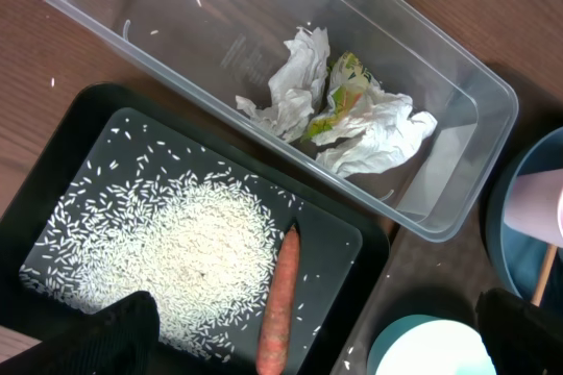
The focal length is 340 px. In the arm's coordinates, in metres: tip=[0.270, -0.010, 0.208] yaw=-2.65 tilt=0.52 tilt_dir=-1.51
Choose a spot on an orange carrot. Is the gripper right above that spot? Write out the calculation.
Orange carrot: at (274, 334)
Going straight down, the gripper lands at: (257, 228)
Gap right in the picture ≈ 0.014 m
Gap up in the picture ≈ -0.087 m
Picture right, in the arm's axes = (cos(yaw), sin(yaw)) = (cos(-2.65), sin(-2.65)) = (-0.882, -0.472)
Picture up, in the arm's axes = (-sin(yaw), cos(yaw)) = (0.472, -0.882)
Move = gap right × picture right + gap up × picture up = 0.014 × (-0.882, -0.472) + (-0.087) × (0.472, -0.882) = (-0.053, 0.070) m
New position = tip + move = (0.270, -0.010) + (-0.053, 0.070) = (0.217, 0.060) m
Distance to move = √((-0.053)² + 0.070²) = 0.088 m
Lined up (within 0.02 m)? 0.088 ≥ 0.02, so no
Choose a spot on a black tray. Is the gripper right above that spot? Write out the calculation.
Black tray: at (19, 308)
Going straight down, the gripper lands at: (257, 228)
Gap right in the picture ≈ -0.180 m
Gap up in the picture ≈ -0.059 m
Picture right, in the arm's axes = (cos(yaw), sin(yaw)) = (cos(-2.65), sin(-2.65)) = (-0.882, -0.472)
Picture up, in the arm's axes = (-sin(yaw), cos(yaw)) = (0.472, -0.882)
Move = gap right × picture right + gap up × picture up = -0.180 × (-0.882, -0.472) + (-0.059) × (0.472, -0.882) = (0.131, 0.137) m
New position = tip + move = (0.270, -0.010) + (0.131, 0.137) = (0.401, 0.127) m
Distance to move = √(0.131² + 0.137²) = 0.190 m
Lined up (within 0.02 m)? 0.190 ≥ 0.02, so no
